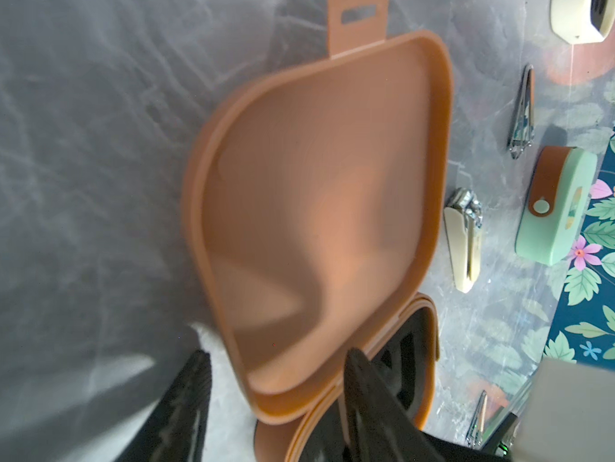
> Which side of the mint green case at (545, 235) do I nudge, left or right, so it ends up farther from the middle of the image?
left
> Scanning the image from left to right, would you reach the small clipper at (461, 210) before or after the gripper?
after
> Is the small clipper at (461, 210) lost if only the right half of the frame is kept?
no
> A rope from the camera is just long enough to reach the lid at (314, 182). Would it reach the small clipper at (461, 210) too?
no
